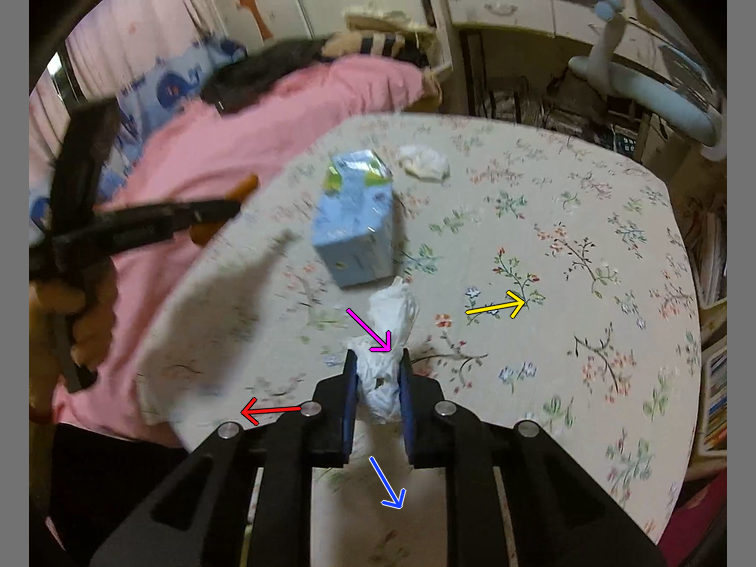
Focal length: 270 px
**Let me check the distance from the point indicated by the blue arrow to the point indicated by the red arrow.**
0.120 m

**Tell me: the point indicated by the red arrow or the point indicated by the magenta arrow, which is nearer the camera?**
the point indicated by the magenta arrow

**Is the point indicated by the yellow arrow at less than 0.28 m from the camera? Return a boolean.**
true

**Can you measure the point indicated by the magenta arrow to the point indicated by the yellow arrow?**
0.105 m

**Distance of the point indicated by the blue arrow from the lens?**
0.110 m

